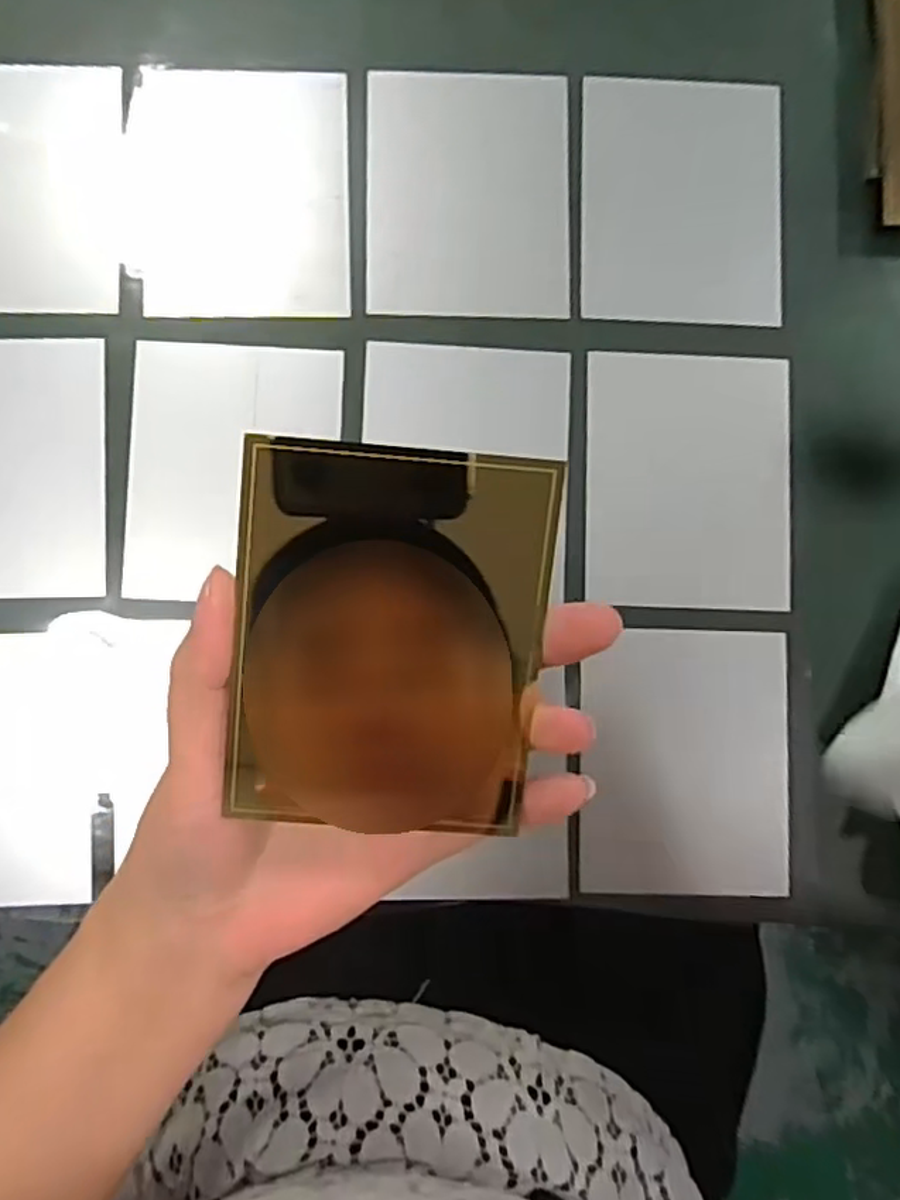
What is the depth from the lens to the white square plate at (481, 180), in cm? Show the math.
Opposite edges: (468, 74), (468, 317)
True size parallel to the image plane ≈ 9.6 cm
Size in pixels = 317 - 74 = 243 px
Focal length ≈ 820 px
Distance from the camera = focal length · true size / size in pixels = 820 · 9.6 / 243 = 32.4 cm
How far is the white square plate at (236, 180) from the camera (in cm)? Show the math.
Opposite edges: (236, 71), (236, 318)
True size parallel to the image plane ≈ 9.7 cm
Size in pixels = 318 - 71 = 247 px
Distance from the camera = focal length · true size / size in pixels = 820 · 9.7 / 247 = 32.2 cm
